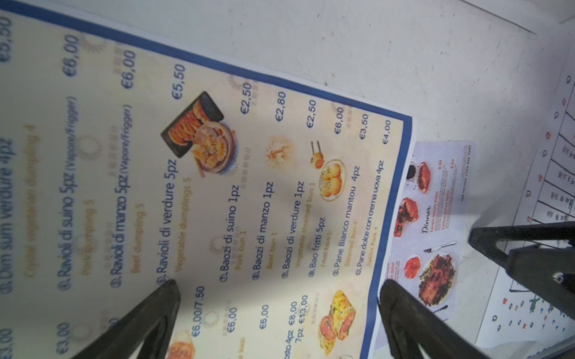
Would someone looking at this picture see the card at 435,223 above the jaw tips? Yes
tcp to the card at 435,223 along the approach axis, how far About 57 millimetres
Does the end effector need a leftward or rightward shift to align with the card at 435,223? Right
